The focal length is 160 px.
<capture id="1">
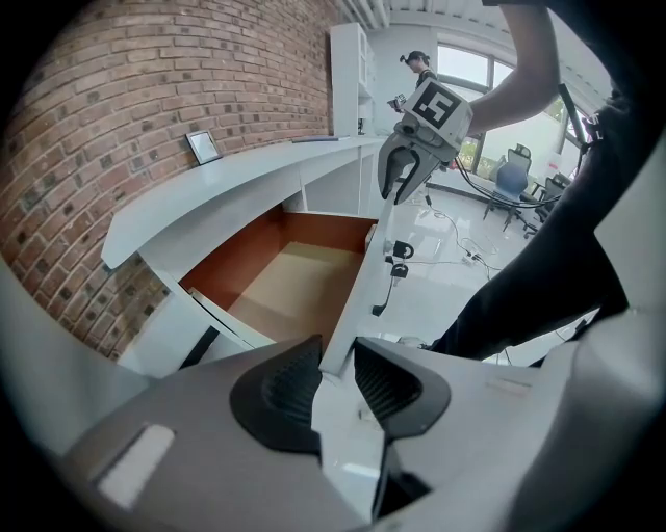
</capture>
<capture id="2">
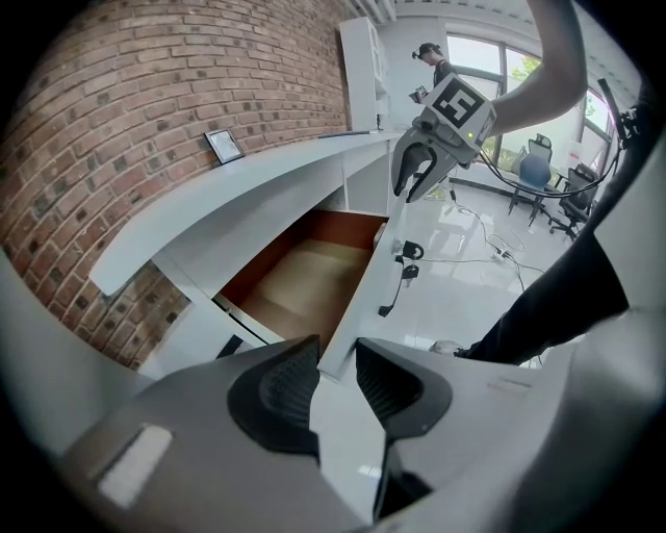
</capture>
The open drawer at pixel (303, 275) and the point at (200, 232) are 23 centimetres apart.
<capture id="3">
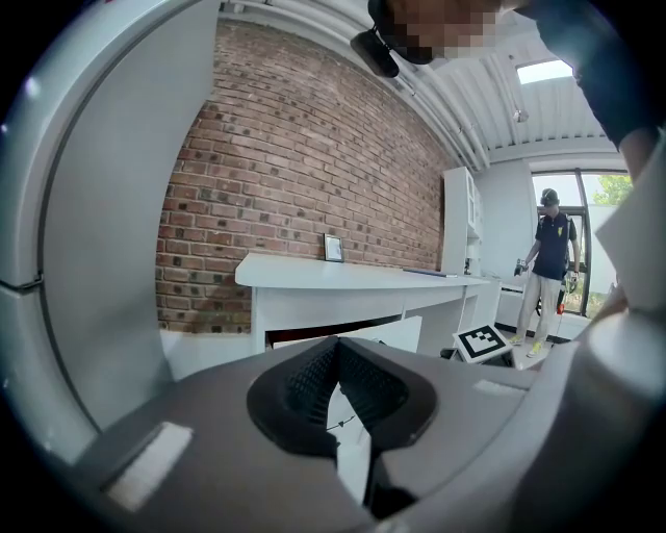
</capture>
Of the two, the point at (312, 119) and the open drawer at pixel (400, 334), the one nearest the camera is the open drawer at pixel (400, 334).
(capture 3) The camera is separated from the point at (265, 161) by 62 centimetres.
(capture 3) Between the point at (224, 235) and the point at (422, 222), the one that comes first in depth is the point at (224, 235).
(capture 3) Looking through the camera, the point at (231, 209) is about 58 centimetres away.
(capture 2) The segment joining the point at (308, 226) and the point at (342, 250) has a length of 11 centimetres.
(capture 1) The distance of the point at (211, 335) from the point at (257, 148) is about 104 centimetres.
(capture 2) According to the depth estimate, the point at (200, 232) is 10 centimetres from the camera.
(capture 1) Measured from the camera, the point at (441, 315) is 75 centimetres away.
